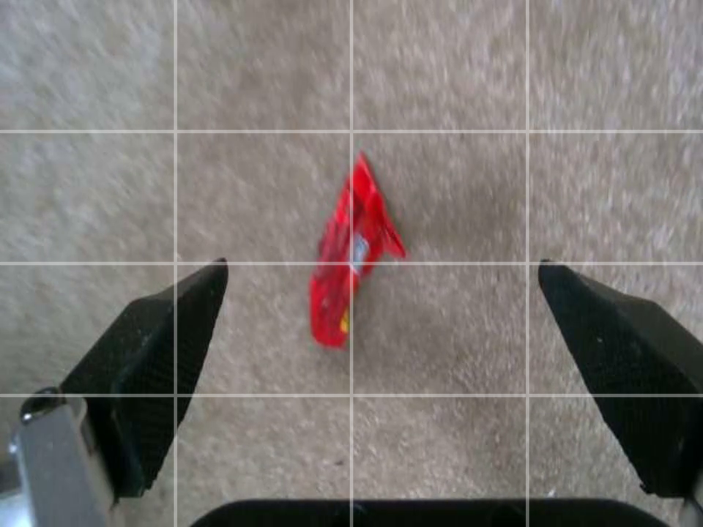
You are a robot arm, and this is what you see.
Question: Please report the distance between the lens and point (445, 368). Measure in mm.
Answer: about 216 millimeters

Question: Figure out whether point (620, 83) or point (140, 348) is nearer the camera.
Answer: point (140, 348)

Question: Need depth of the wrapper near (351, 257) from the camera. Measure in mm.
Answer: about 208 millimeters

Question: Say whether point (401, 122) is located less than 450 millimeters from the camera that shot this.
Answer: yes

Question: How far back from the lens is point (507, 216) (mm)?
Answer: about 221 millimeters

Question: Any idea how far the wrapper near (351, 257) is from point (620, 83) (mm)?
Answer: about 188 millimeters

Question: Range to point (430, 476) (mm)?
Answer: about 213 millimeters

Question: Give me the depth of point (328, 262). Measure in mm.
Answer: about 210 millimeters

